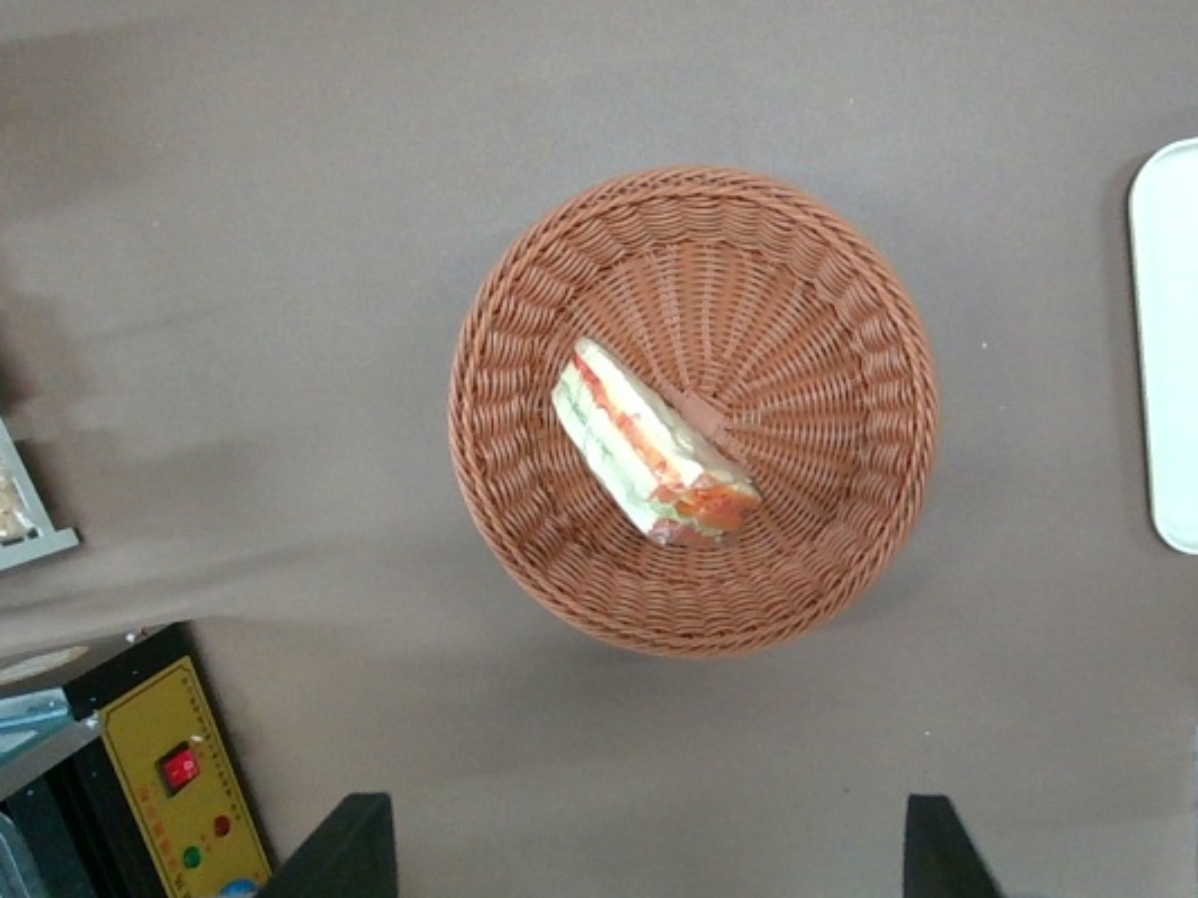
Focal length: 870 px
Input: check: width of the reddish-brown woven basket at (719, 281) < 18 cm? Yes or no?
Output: no
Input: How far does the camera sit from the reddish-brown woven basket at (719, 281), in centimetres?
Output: approximately 54.4 cm
